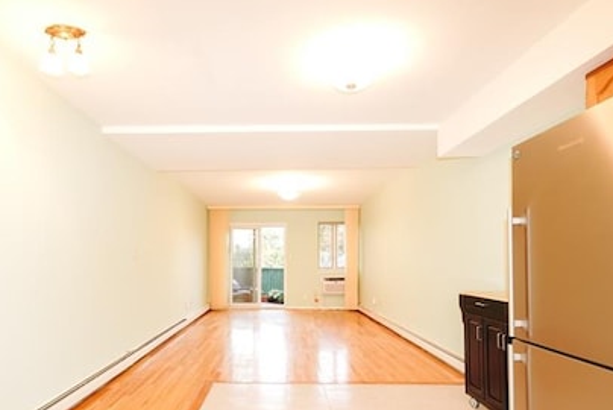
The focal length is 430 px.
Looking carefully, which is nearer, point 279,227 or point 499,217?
point 499,217

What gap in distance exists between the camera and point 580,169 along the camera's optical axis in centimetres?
168

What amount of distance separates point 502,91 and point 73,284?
326 cm

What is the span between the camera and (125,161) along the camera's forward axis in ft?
13.8

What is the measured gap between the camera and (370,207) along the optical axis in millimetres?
8765

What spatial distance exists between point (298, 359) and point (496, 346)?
2385mm

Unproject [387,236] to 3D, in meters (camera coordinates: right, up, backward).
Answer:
(1.34, -0.56, -7.37)

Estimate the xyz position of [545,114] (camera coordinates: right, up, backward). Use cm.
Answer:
(150, 55, -296)

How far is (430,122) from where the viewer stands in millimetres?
3826

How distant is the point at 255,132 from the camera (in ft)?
12.1

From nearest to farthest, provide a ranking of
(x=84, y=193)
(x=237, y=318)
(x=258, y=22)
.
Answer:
(x=258, y=22), (x=84, y=193), (x=237, y=318)

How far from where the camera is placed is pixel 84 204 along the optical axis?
3.27m

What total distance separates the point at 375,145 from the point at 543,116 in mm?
1494

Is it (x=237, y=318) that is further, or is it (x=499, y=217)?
(x=237, y=318)

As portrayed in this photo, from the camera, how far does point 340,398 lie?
331cm

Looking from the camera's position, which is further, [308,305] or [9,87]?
[308,305]

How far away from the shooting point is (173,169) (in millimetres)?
5029

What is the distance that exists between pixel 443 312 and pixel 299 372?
68.8 inches

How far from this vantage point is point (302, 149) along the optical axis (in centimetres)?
422

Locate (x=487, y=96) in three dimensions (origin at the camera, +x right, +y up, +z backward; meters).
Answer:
(1.20, 0.71, -3.11)

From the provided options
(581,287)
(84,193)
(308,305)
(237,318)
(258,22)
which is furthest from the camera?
(308,305)

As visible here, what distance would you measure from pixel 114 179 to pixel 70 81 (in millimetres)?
1336

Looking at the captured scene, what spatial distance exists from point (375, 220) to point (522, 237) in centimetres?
633
